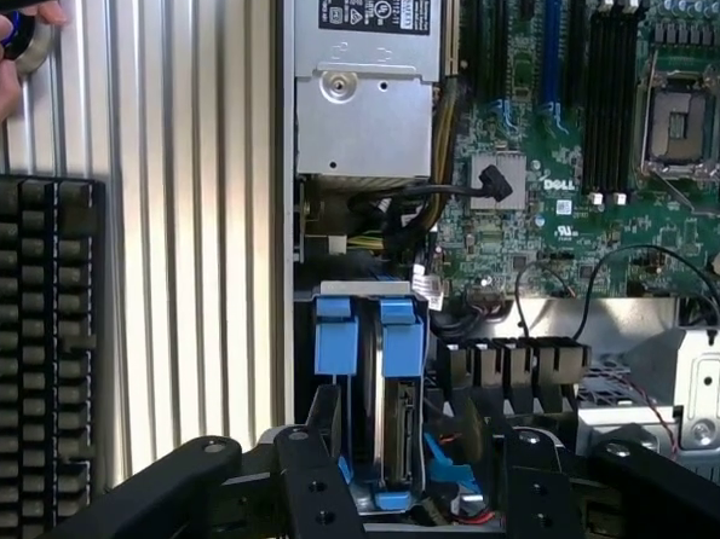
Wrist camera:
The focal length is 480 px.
Pixel column 323, row 102 closer than 40 centimeters to the lens? Return JSON.
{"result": true}
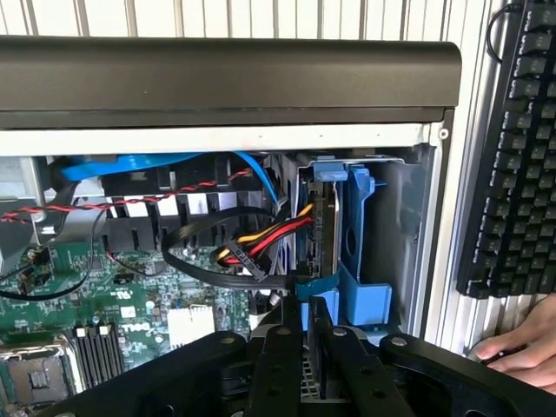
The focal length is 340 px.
Pixel column 459, row 223 closer than 20 centimeters to the lens? Return JSON.
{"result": false}
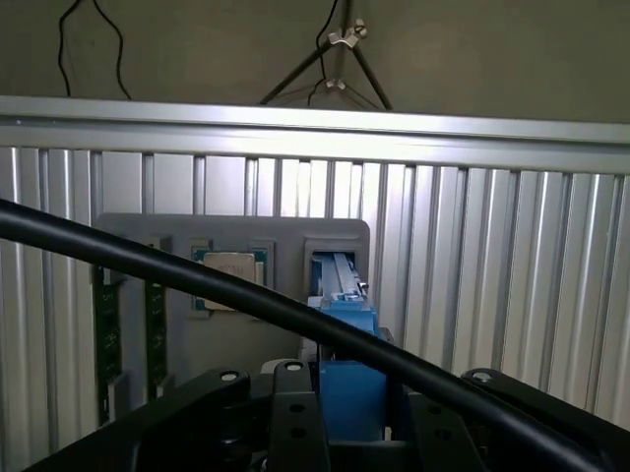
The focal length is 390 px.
Pixel column 224, row 328 closer than 50 centimeters to the lens? Return JSON.
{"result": true}
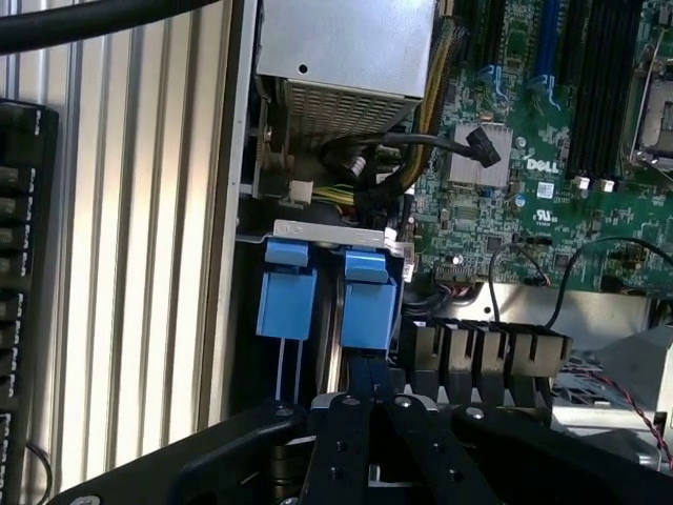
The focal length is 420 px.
Pixel column 78, row 179 closer than 20 centimeters to the lens? Return JSON.
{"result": false}
